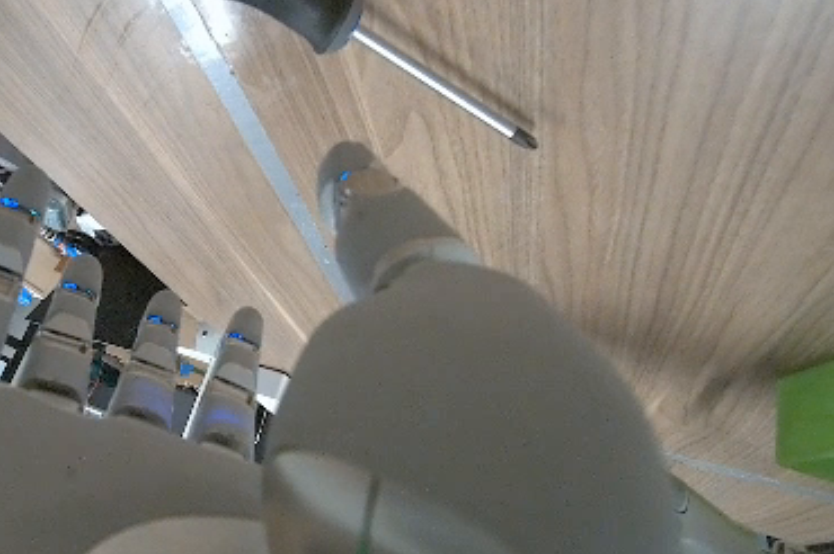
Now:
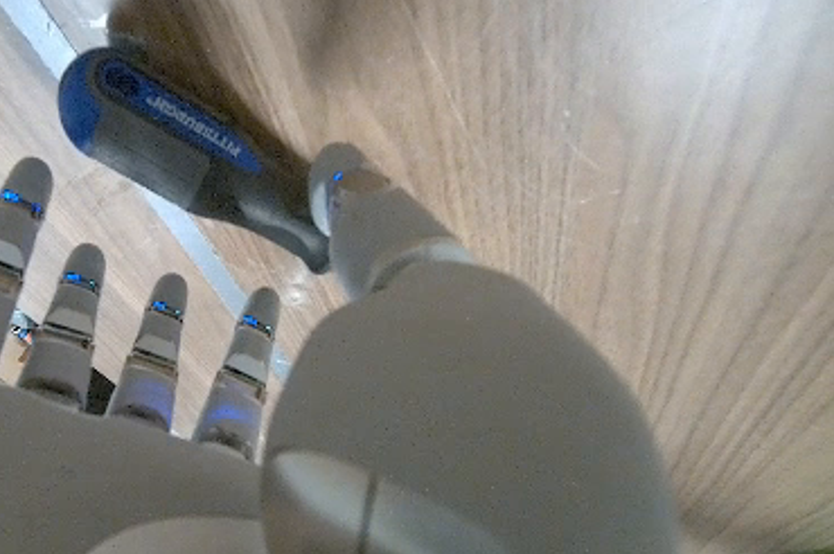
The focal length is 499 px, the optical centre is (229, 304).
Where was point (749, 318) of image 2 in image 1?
[719, 66]
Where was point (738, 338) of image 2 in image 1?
[711, 95]
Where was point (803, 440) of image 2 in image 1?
[778, 216]
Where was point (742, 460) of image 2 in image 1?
[725, 254]
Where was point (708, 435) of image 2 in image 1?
[692, 227]
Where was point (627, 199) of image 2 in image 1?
out of view
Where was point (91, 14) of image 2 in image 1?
out of view
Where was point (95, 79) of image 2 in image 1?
out of view
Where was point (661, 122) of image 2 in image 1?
out of view
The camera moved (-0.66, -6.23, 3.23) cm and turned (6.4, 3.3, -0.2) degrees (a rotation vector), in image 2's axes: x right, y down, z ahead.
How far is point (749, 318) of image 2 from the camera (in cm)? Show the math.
In image 1: (719, 66)
Lens distortion: small, but non-square pixels can throw off triangulation
Estimated depth ≈ 16.7 cm
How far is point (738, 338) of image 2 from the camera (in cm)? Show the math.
In image 1: (711, 95)
Lens distortion: small, but non-square pixels can throw off triangulation
Estimated depth ≈ 17.7 cm
